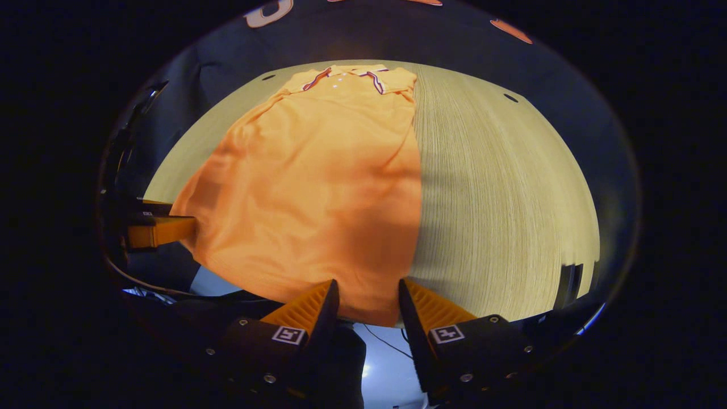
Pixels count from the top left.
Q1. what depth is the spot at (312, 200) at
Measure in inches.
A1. About 6.3 in.

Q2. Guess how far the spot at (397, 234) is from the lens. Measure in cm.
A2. About 14.6 cm.

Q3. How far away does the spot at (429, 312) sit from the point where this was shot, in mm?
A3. About 88 mm.

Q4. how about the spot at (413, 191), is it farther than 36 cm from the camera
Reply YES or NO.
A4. NO.

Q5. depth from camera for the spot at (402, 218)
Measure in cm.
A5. About 15.1 cm.

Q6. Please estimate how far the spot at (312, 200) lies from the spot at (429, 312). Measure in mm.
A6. About 136 mm.

